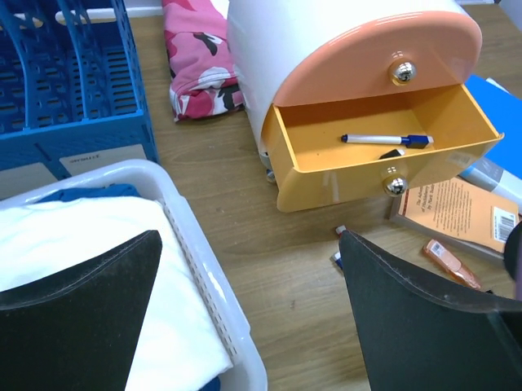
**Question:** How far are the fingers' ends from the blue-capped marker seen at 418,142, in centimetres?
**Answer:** 31

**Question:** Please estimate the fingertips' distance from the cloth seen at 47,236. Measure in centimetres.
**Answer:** 21

